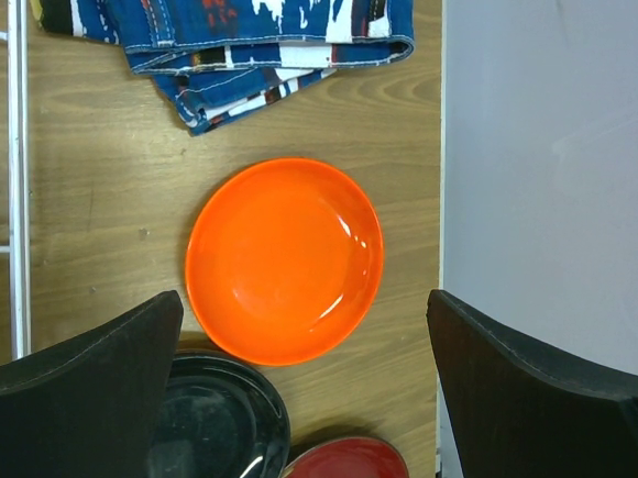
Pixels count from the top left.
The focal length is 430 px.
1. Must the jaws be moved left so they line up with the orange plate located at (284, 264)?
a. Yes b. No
a
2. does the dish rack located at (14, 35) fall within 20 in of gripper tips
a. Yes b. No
a
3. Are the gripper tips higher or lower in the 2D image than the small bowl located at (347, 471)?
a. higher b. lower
a
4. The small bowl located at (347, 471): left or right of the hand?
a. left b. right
b
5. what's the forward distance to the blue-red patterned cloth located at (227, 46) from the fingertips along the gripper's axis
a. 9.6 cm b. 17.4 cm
b
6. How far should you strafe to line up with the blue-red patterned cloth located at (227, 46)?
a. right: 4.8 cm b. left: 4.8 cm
b
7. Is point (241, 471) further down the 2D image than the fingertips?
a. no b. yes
b
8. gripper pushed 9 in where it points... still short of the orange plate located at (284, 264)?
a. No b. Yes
a
